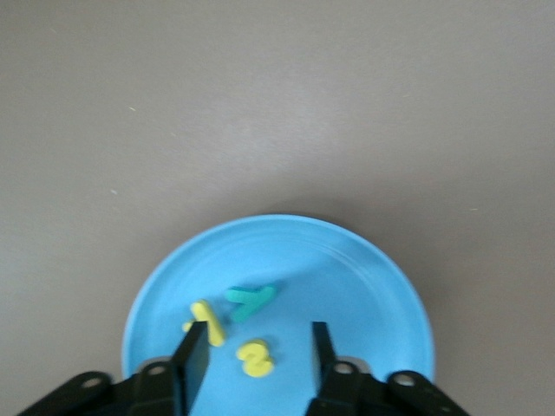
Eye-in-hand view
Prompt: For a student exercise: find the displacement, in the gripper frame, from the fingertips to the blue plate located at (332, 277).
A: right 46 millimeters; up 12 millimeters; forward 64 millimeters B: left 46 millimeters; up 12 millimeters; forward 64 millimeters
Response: A

